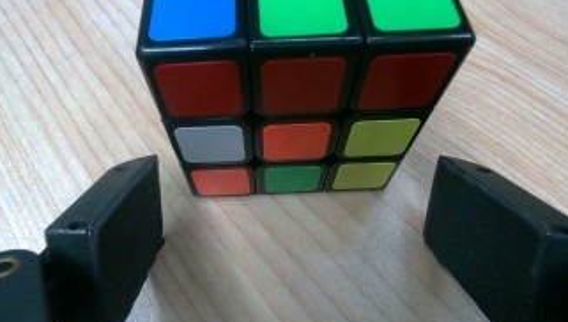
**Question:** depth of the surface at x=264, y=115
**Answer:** 0.071 m.

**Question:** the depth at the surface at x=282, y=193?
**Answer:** 0.110 m.

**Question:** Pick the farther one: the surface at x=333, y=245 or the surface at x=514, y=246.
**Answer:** The surface at x=333, y=245.

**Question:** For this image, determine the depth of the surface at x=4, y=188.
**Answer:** 0.108 m.

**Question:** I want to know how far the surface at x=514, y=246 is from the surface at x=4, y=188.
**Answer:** 0.128 m.

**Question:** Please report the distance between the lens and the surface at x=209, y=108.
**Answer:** 0.068 m.

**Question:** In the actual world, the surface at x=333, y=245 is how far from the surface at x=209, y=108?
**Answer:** 0.054 m.

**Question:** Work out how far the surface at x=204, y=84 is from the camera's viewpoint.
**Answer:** 0.062 m.

